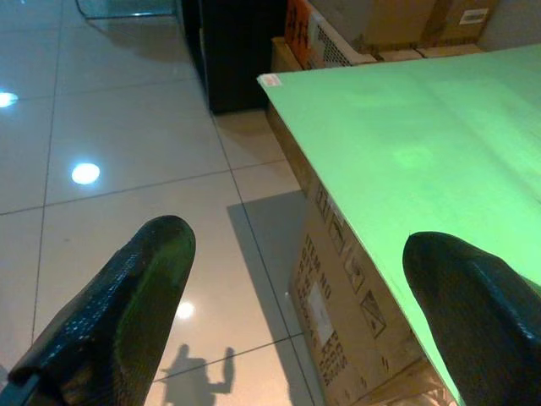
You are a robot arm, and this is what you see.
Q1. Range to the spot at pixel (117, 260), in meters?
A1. Around 0.073 meters.

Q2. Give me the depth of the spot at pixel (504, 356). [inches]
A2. The depth is 2.5 inches.

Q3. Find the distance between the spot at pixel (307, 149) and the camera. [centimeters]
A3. 36.7 centimeters, roughly.

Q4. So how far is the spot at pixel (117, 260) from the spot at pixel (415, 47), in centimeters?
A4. Straight line: 83.4 centimeters.

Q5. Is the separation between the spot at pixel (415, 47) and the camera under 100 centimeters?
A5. Yes

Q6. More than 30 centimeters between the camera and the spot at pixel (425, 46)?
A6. Yes

